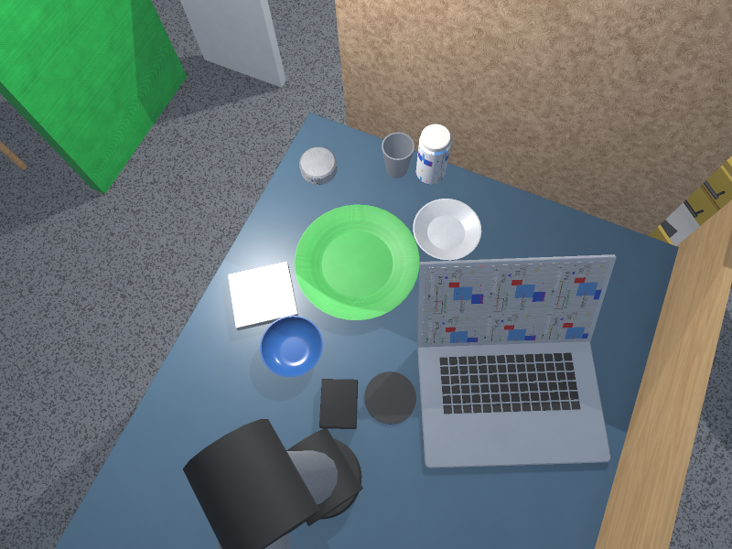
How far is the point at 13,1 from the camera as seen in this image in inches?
62.47

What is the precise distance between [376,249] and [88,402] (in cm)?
134.8

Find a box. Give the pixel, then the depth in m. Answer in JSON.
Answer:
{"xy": [262, 296], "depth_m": 1.169}

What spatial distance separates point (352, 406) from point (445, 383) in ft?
0.615

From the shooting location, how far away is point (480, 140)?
4.897 ft

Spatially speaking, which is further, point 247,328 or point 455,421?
point 247,328

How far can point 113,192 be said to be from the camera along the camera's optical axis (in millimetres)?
2274

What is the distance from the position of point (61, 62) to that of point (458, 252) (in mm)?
1490

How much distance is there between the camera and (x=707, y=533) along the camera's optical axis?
1766 mm

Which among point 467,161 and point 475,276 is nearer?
point 475,276

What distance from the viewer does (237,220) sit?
2.213 meters

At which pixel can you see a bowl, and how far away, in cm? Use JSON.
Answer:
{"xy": [291, 346], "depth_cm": 114.6}

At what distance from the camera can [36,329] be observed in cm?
207.0

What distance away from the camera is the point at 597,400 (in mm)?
1083

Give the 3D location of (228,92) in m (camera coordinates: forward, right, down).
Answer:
(2.441, -0.602, -0.793)

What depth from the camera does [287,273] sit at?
3.891 ft

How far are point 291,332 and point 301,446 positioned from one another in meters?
0.290

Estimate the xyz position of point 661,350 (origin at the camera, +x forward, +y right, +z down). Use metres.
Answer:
(1.070, 0.565, 0.146)

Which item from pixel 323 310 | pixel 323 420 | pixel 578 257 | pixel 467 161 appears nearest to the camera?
pixel 578 257

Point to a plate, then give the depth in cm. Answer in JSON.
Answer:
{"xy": [357, 262], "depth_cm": 121.0}
